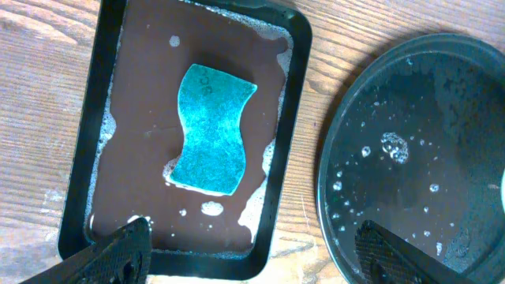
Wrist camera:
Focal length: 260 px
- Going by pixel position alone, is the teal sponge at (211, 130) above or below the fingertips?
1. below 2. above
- 2
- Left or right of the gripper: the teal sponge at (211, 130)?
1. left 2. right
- 1
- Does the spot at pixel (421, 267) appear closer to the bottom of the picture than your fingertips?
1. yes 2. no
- 1
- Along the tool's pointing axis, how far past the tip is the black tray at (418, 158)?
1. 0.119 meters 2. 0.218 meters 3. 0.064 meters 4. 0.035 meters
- 2
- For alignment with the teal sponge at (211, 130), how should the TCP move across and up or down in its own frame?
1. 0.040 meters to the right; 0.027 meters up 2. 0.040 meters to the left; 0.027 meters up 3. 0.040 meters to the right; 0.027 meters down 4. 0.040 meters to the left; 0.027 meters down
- 4
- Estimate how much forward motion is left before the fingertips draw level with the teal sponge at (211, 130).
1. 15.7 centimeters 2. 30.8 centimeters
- 1
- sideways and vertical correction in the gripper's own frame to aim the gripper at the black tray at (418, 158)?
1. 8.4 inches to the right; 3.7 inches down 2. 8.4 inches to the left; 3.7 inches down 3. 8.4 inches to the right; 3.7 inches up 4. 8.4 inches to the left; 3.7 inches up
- 1
